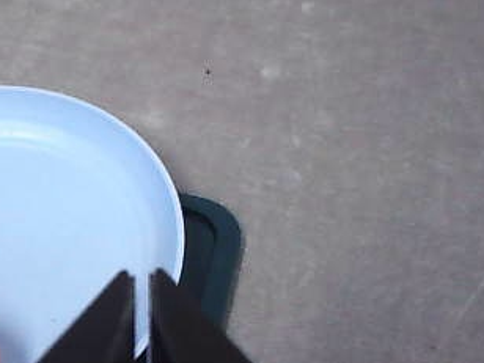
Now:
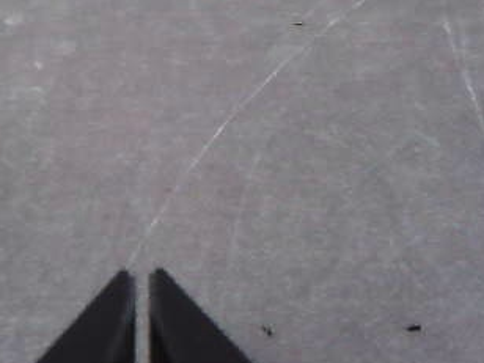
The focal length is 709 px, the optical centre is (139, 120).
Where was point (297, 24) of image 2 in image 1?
out of view
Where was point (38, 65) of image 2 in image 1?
[296, 141]
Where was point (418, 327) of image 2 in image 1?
out of view
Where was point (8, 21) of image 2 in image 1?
[265, 72]
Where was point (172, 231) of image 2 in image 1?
out of view
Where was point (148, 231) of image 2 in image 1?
out of view
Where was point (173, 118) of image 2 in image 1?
[438, 248]
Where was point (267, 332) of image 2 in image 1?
out of view
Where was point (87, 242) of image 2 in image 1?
out of view
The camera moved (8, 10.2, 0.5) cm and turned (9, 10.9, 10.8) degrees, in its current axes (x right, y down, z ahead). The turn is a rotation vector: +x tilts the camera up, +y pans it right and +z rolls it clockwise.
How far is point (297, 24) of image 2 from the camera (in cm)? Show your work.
Same point in image 1: out of view, so can't triangulate
Depth by eye ≈ 46.7 cm
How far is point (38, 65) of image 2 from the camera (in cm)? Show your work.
Same point in image 1: (296, 141)
Lens distortion: small
With the camera's turn undone = (296, 141) rotated by (-9, -10.9, -10.8) degrees = (172, 235)
Parallax in y = 235 - 65 = 170 px
Pixels from centre = 235 - 120 = 115 px
Depth = (focal length × move down - pixels from centre × move ahead) / parallax = (709 × 10.2 - 115 × 0.5) / 170 = (7231.8 - 57.5) / 170 = 7174.3 / 170 = 42.2 cm
